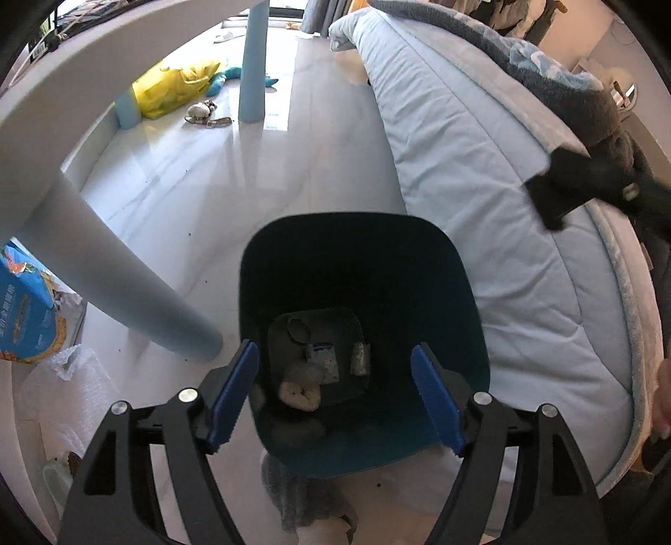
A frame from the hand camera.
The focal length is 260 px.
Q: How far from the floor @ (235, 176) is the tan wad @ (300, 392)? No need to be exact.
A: They're about 499 millimeters apart.
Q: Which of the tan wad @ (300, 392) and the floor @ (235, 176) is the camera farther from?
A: The floor is further away.
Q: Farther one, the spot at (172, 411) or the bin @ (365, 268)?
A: the bin @ (365, 268)
